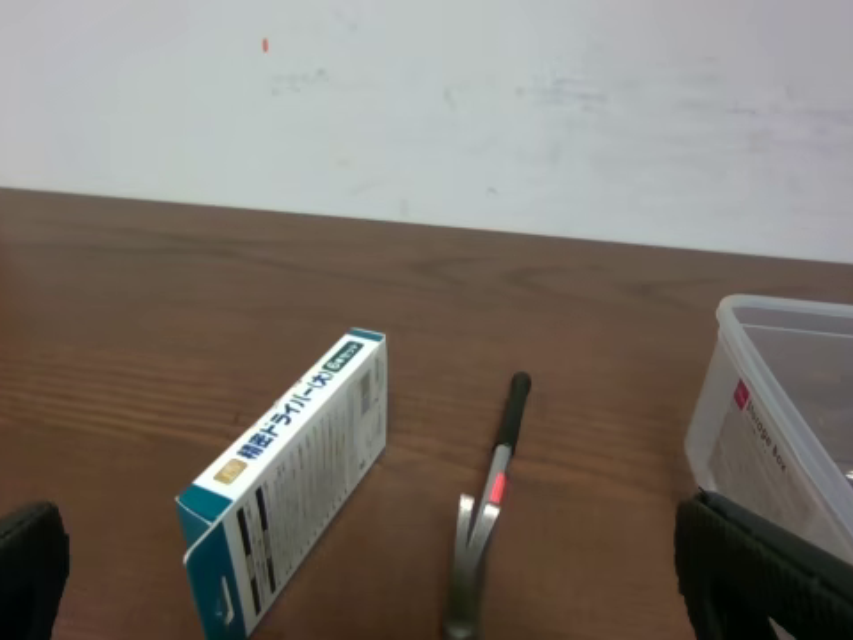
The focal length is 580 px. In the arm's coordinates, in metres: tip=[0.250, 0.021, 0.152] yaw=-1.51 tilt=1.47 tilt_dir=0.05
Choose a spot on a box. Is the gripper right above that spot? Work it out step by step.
Box: pixel (262, 504)
Where the gripper would land: below the image
Gap right in the image ≈ -0.043 m
Gap up in the image ≈ 0.092 m
Image right, in the arm's axes = (cos(yaw), sin(yaw)) = (cos(-1.51), sin(-1.51)) = (0.061, -0.998)
Image up, in the arm's axes = (-sin(yaw), cos(yaw)) = (0.998, 0.061)
Move = gap right × image right + gap up × image up = -0.043 × (0.061, -0.998) + 0.092 × (0.998, 0.061) = (0.089, 0.049) m
Goal = tip + move = (0.250, 0.021) + (0.089, 0.049) = (0.339, 0.070) m
Length of the move = √(0.089² + 0.049²) = 0.102 m
Lined up (within 0.02 m)? 0.102 ≥ 0.02, so no
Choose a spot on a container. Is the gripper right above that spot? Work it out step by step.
Container: pixel (825, 400)
Where the gripper would land: below the image
Gap right in the image ≈ 0.250 m
Gap up in the image ≈ 0.183 m
Image right, in the arm's axes = (cos(yaw), sin(yaw)) = (cos(-1.51), sin(-1.51)) = (0.061, -0.998)
Image up, in the arm's axes = (-sin(yaw), cos(yaw)) = (0.998, 0.061)
Move = gap right × image right + gap up × image up = 0.250 × (0.061, -0.998) + 0.183 × (0.998, 0.061) = (0.198, -0.238) m
Goal = tip + move = (0.250, 0.021) + (0.198, -0.238) = (0.448, -0.217) m
Length of the move = √(0.198² + (-0.238)²) = 0.310 m
Lined up (within 0.02 m)? 0.310 ≥ 0.02, so no
